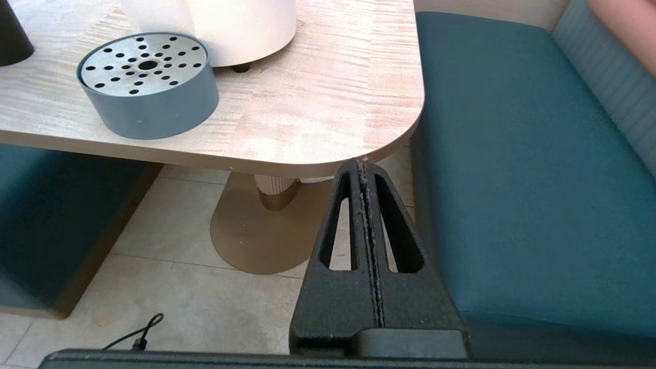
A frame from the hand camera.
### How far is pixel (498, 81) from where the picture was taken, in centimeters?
~94.7 cm

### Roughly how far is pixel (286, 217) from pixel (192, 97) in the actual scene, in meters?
~0.811 m

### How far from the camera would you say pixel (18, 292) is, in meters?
~0.737 m

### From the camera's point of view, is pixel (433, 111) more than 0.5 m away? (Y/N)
Y

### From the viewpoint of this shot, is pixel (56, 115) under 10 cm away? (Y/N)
N

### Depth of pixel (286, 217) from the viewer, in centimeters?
~110.6 cm

